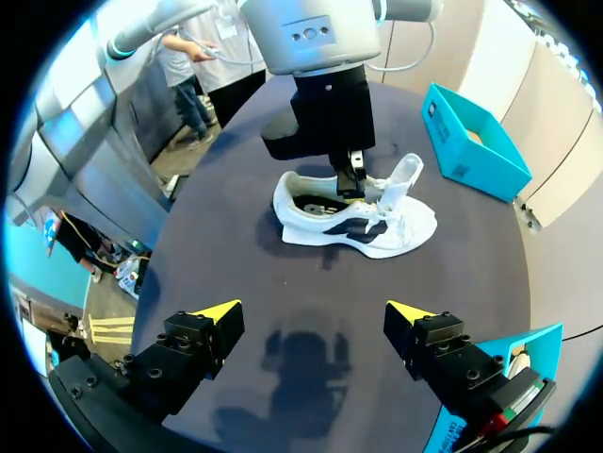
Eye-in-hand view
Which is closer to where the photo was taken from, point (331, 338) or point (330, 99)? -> point (330, 99)
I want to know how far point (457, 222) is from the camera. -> 371 millimetres
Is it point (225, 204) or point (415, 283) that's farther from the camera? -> point (225, 204)
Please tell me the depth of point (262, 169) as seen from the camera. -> 425 millimetres
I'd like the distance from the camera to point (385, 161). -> 442 millimetres
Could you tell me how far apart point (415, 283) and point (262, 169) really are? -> 397 millimetres
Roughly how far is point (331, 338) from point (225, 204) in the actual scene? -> 326 millimetres
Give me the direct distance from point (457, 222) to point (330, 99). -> 406 millimetres
